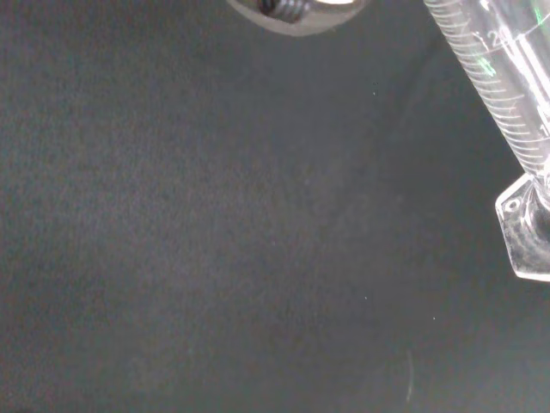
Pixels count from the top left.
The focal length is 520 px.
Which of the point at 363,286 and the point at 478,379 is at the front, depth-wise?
point at 363,286
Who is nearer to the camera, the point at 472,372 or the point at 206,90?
point at 206,90
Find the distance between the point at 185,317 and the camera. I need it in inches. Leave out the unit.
12.6
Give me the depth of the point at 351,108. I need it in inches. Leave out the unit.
12.1
